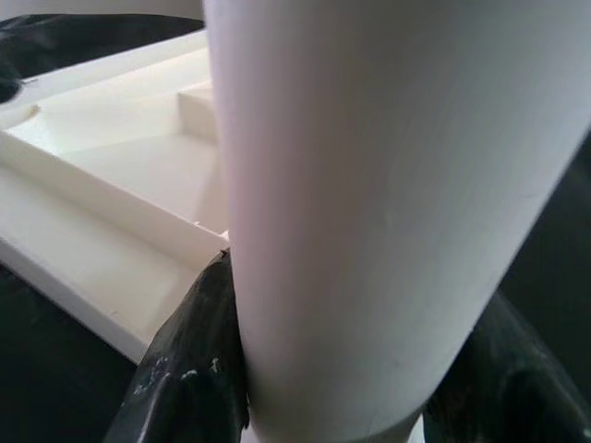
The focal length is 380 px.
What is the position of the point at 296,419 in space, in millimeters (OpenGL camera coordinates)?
(0, -34, -62)

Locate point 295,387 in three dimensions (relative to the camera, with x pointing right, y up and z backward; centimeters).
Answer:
(0.0, -2.7, -5.9)

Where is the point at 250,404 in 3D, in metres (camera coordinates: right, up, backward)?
(-0.008, -0.035, -0.069)

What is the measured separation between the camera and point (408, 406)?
60 millimetres

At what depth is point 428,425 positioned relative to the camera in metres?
0.065

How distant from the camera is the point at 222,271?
0.071 metres

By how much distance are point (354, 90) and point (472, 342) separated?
0.042m

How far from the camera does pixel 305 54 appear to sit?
4.4cm

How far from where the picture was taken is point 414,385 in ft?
0.188

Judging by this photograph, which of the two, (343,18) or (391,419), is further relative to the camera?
(391,419)

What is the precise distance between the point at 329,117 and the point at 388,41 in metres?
0.010

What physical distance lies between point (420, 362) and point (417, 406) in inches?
0.51

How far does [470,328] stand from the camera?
58 millimetres

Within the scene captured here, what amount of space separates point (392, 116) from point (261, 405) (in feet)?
0.176

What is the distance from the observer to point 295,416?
2.44 inches

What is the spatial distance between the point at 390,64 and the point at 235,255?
3.5 cm

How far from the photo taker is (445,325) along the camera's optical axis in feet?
0.173

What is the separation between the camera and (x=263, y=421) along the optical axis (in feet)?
0.223
